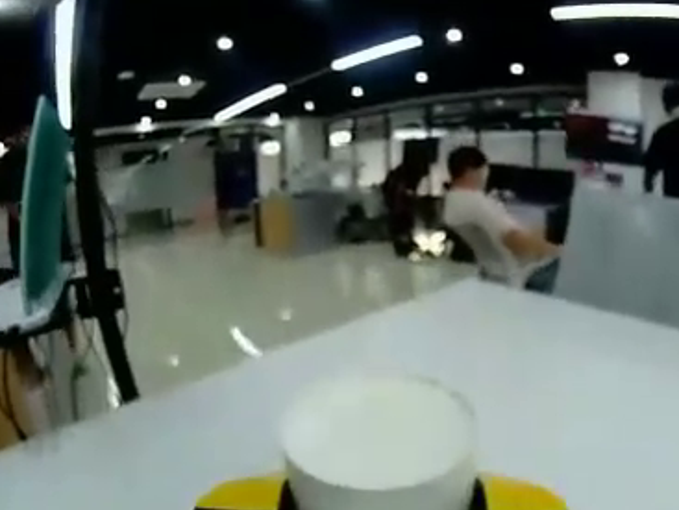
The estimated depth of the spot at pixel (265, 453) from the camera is 353 millimetres.
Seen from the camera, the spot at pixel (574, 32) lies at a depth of 3252 millimetres.
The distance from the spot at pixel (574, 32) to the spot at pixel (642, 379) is 4454 millimetres.
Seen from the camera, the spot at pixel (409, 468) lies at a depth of 75 millimetres.
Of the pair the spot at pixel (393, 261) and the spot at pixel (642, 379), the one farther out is the spot at pixel (393, 261).
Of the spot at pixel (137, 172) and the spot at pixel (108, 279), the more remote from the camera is the spot at pixel (137, 172).
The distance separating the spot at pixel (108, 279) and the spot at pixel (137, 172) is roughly 5733 millimetres.
